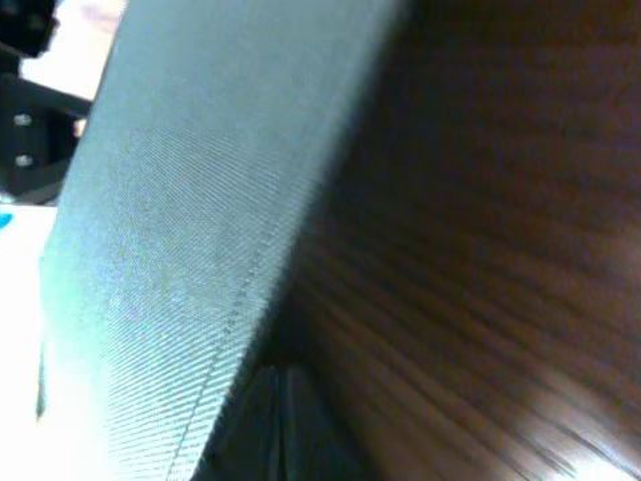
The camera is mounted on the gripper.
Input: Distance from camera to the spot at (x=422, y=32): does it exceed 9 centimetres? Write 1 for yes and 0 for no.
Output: 1
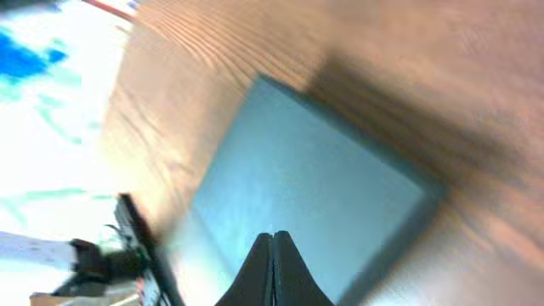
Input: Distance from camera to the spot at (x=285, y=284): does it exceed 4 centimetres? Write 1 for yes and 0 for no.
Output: 1
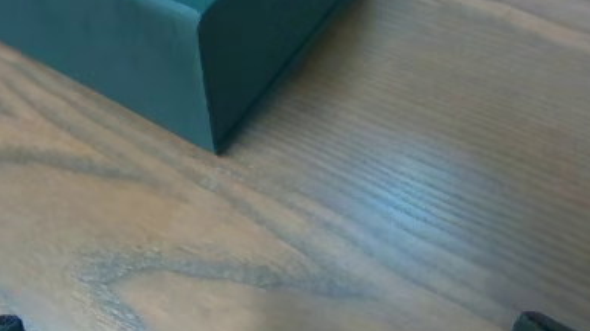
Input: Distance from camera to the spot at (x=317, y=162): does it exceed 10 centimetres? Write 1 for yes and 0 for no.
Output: 1
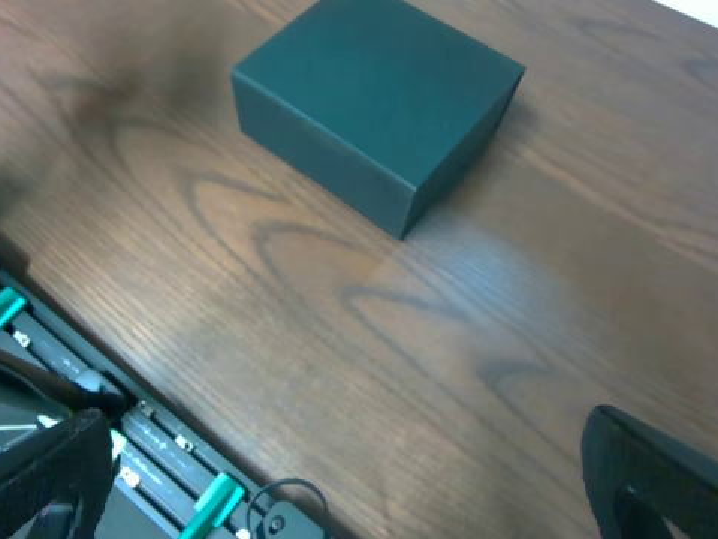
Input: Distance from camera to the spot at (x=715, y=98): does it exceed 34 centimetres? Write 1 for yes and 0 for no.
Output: 1
